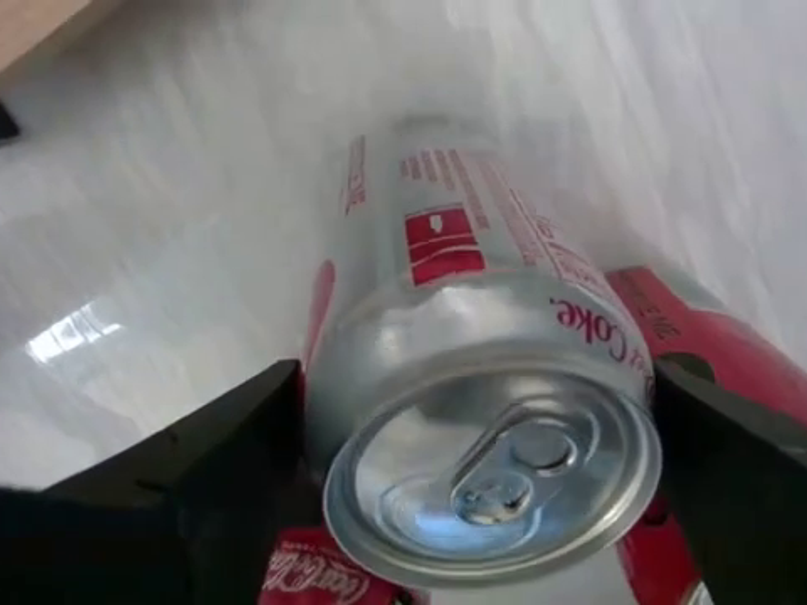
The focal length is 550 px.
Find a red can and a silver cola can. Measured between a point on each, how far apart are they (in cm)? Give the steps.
Red can: at (691, 333), depth: about 14.3 cm
Silver cola can: at (483, 446), depth: about 8.6 cm
Gap in the image plane: about 6.3 cm
Depth gap = 14.3 - 8.6 = 5.7 cm
Total distance = sqrt(gap in the image plane^2 + depth gap^2) = sqrt(6.3^2 + 5.7^2) = 8.5 cm
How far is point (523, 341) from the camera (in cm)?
7.9
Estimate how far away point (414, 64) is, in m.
0.179
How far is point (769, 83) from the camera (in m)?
0.176
